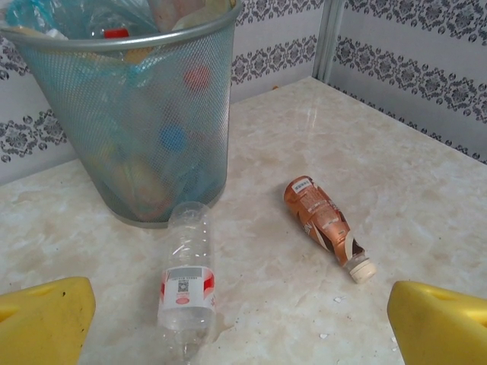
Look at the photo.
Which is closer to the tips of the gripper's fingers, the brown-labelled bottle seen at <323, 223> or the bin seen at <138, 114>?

the bin

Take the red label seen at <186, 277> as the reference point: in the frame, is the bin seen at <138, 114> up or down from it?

up

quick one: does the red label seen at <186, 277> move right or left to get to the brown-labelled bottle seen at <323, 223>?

right

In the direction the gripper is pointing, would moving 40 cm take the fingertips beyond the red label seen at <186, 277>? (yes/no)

yes

